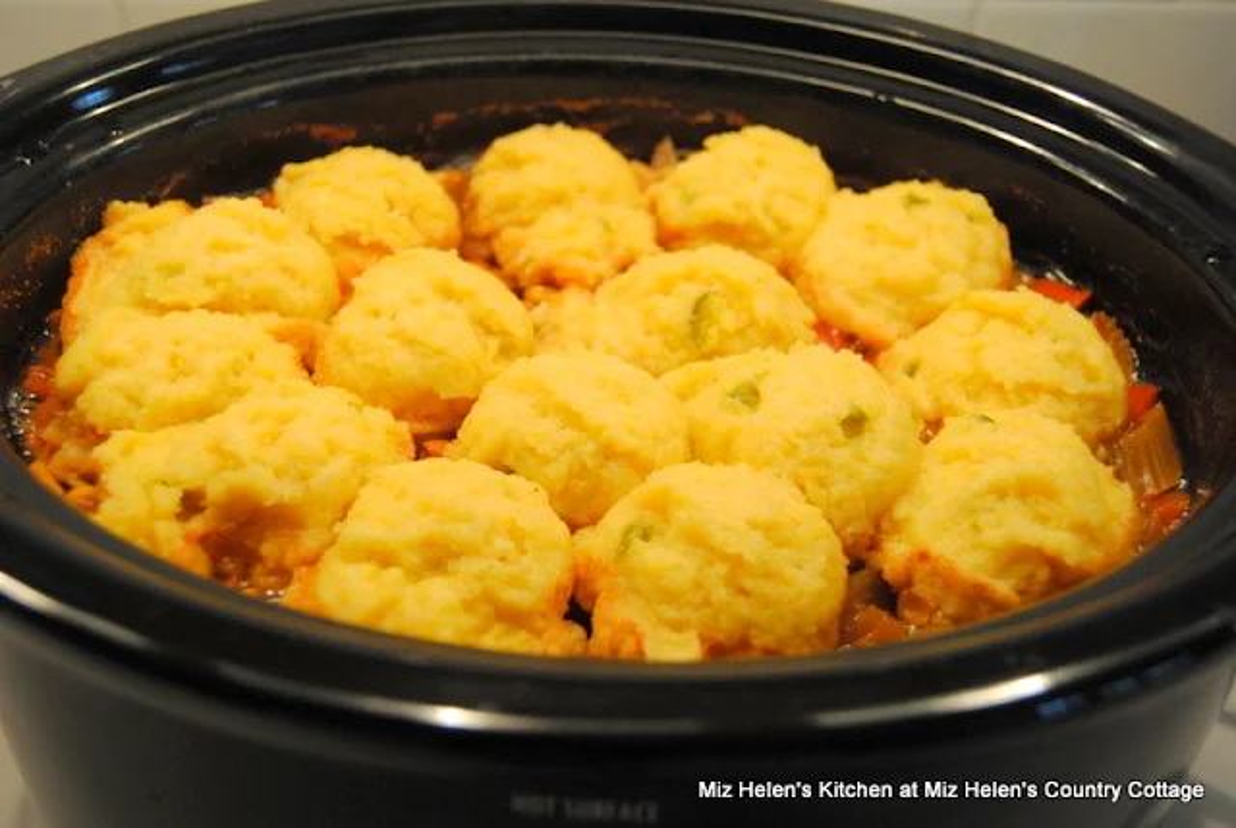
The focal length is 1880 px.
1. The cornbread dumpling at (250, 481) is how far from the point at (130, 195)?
128 mm
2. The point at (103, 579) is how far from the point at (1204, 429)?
248 mm
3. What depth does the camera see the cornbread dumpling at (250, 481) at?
383 mm
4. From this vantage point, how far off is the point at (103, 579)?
323 mm
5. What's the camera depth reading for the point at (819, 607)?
368 mm
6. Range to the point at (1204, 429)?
430 mm
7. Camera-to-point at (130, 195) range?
479 mm
